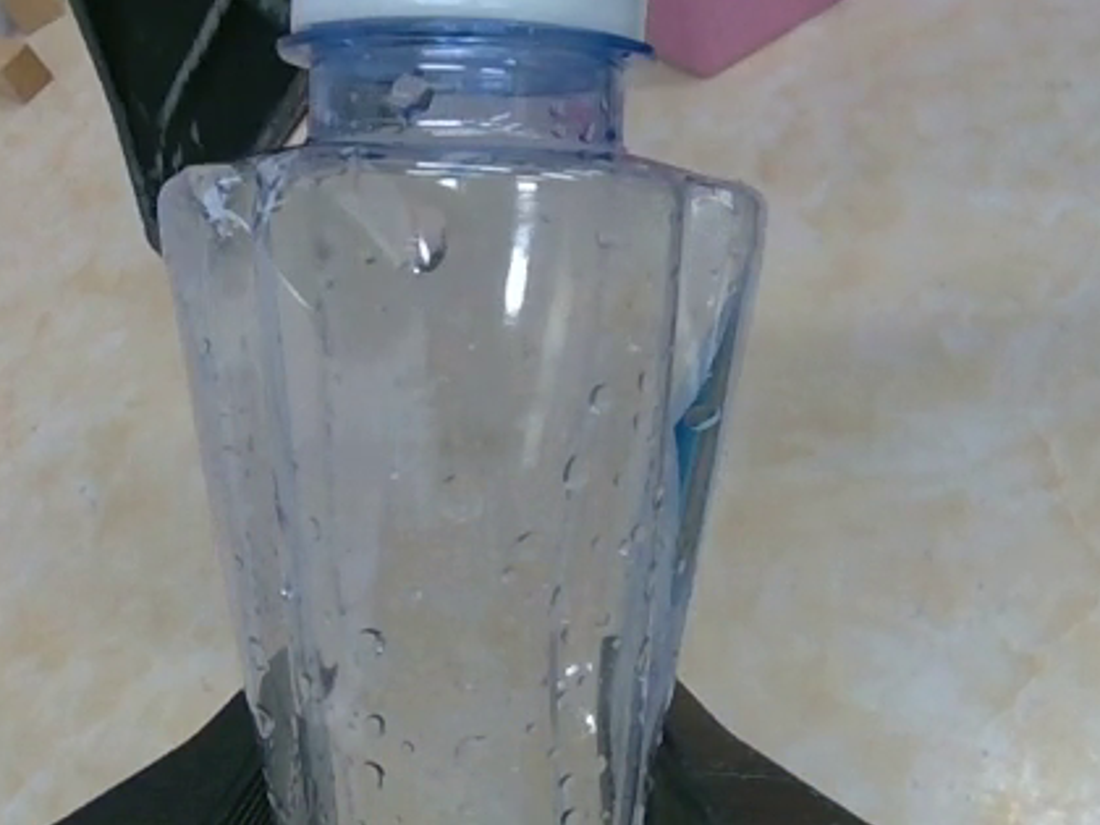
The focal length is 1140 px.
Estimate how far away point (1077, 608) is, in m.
0.286
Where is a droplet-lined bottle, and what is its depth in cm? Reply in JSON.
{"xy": [464, 284], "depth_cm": 8.0}
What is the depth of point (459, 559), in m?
0.086
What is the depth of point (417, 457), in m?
0.084
